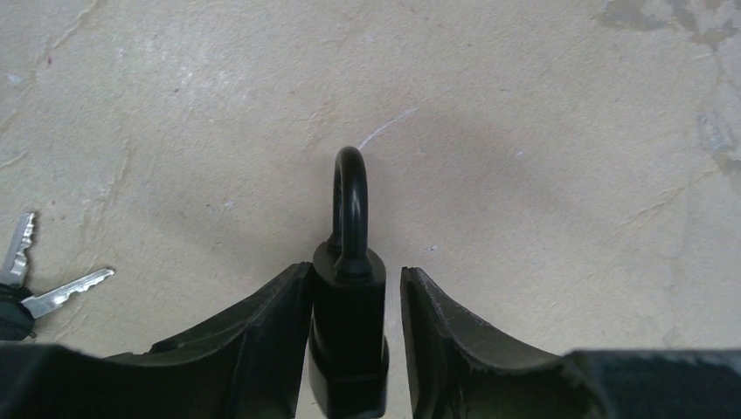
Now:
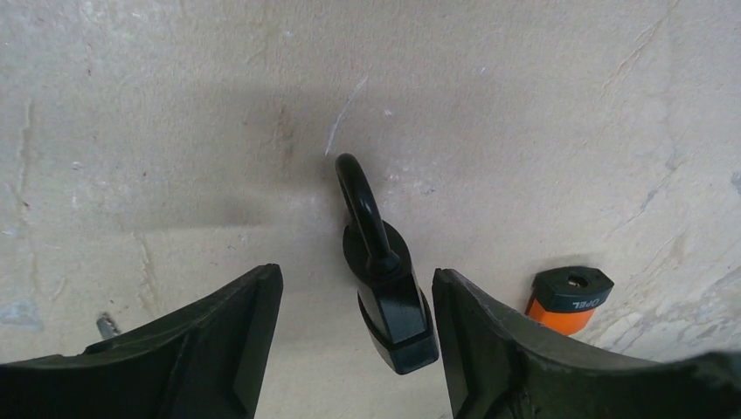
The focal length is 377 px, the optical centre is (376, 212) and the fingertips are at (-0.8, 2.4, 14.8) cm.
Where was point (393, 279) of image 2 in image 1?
[359, 285]
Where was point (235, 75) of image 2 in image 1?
[307, 47]
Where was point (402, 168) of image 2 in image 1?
[412, 210]
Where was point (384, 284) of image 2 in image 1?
[347, 285]
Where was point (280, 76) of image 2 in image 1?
[345, 68]
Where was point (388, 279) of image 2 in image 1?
[353, 283]
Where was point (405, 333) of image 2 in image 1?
[351, 357]
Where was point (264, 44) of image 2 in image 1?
[345, 35]
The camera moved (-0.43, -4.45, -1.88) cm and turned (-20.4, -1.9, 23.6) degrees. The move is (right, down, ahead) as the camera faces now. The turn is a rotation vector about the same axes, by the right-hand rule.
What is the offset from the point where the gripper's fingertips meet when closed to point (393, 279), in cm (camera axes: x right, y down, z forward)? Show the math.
Same point in image 1: (359, 285)
Lens distortion: small
With the camera's turn undone = (359, 285) rotated by (20.4, 1.9, -23.6) degrees = (374, 151)
Shift in y = 151 − 279 = -128 px
Pixels from centre = 151 − 212 = -61 px
Depth = (focal length × move down − pixels from centre × move ahead) ÷ shift = (377 × (-4.45) − (-61) × (-1.88)) ÷ (-128) = (-1677.65 − 114.68) ÷ (-128) = -1792.33 ÷ (-128) = 14.0 cm
Right of the camera = (x − centre x) × depth ÷ focal length = (393 − 376) × 14.0 ÷ 377 = 0.6 cm
Down from the camera = (y − centre y) × depth ÷ focal length = (279 − 212) × 14.0 ÷ 377 = 2.5 cm
Offset = (right, down, depth) − fingertips = (0.6, 2.5, 14.0) − (-0.8, 2.4, 14.8) = (1.4, 0.1, -0.8) cm
If I closed now, would that point be between the fingertips? yes
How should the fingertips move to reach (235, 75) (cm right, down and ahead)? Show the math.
Same point in image 1: (307, 47)
Lens distortion: small
With the camera's turn undone = (307, 47) rotated by (20.4, 1.9, -23.6) degrees = (199, -90)
Shift in y = -90 − 75 = -165 px
Pixels from centre = -90 − 212 = -302 px
Depth = (focal length × move down − pixels from centre × move ahead) ÷ shift = (377 × (-4.45) − (-302) × (-1.88)) ÷ (-165) = (-1677.65 − 567.76) ÷ (-165) = -2245.41 ÷ (-165) = 13.6 cm
Right of the camera = (x − centre x) × depth ÷ focal length = (235 − 376) × 13.6 ÷ 377 = -5.1 cm
Down from the camera = (y − centre y) × depth ÷ focal length = (75 − 212) × 13.6 ÷ 377 = -4.9 cm
Offset = (right, down, depth) − fingertips = (-5.1, -4.9, 13.6) − (-0.8, 2.4, 14.8) = (-4.3, -7.3, -1.2) cm
If I closed now, would that point be between the fingertips? no
